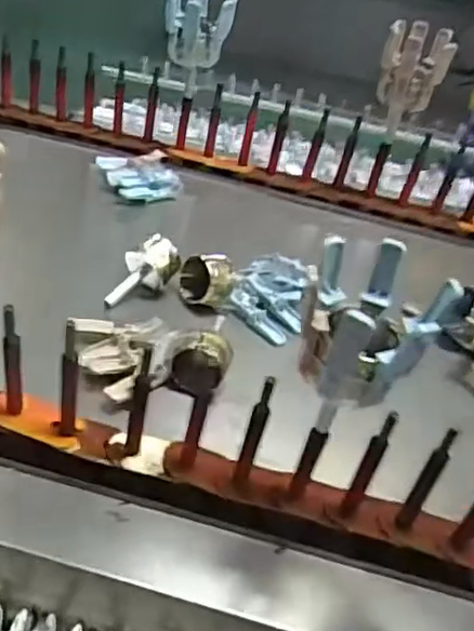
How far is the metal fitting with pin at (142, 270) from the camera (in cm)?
86.5
